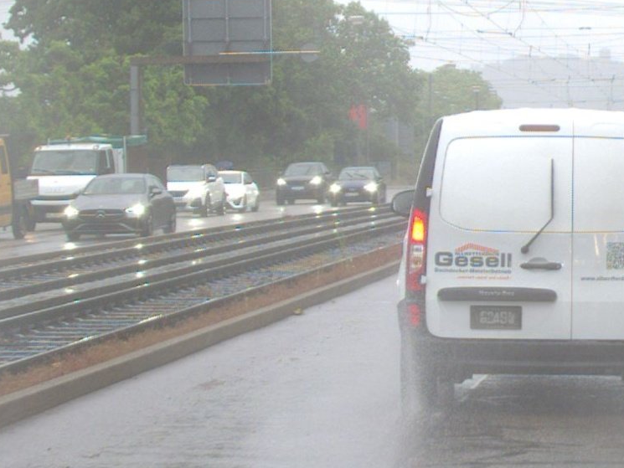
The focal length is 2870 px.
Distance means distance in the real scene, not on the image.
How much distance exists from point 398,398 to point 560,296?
42.2 inches

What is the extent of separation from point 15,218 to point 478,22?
160 ft

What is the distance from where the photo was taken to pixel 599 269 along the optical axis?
15.8m

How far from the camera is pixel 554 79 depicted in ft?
52.2

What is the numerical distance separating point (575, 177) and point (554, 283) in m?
0.60

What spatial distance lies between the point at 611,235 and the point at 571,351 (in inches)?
26.5

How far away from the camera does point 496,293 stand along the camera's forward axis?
52.2 ft

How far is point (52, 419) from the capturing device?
16.1 m

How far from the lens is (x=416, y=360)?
15733mm

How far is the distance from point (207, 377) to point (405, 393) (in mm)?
3964

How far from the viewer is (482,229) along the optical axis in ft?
52.1

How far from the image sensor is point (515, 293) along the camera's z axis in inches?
626

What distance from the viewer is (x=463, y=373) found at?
625 inches

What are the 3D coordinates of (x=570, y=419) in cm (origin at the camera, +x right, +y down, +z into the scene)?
(144, 103, 1599)

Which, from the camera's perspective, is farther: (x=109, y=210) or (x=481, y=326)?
(x=109, y=210)

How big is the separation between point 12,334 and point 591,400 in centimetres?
1240

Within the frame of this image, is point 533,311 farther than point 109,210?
No

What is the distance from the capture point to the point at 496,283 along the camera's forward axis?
15923mm

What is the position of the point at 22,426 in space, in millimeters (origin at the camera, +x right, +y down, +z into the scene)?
(-1554, 1028, 15559)

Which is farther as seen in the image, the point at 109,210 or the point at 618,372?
the point at 109,210

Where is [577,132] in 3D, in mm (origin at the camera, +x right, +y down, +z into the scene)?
(1478, -562, 15918)
